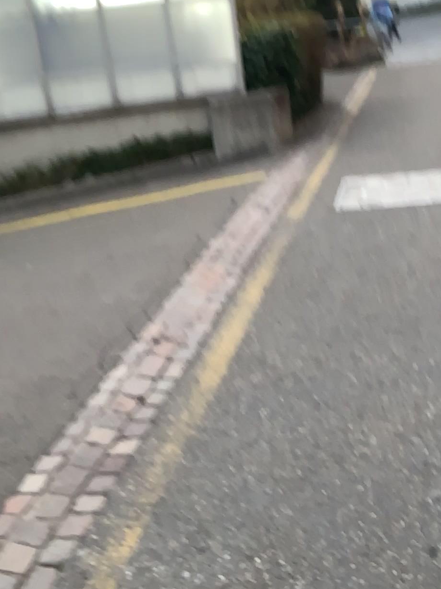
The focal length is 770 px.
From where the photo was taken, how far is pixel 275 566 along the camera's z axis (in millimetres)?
2122

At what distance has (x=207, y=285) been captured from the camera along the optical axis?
4429 mm

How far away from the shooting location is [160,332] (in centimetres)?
386

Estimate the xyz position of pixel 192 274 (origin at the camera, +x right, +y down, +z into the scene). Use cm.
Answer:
(-16, -12, 464)

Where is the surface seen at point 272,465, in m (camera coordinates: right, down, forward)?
(0.17, 0.56, 2.59)

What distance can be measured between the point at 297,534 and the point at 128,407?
3.61 feet

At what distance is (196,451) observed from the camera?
275 cm

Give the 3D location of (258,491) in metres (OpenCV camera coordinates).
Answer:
(0.12, 0.61, 2.47)

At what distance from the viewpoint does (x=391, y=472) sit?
244cm

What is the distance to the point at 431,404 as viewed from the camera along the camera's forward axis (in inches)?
110

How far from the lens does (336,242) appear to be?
4.82 metres

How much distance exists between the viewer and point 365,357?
3253 mm

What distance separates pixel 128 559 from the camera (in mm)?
2269

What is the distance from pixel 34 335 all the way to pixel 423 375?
207 cm
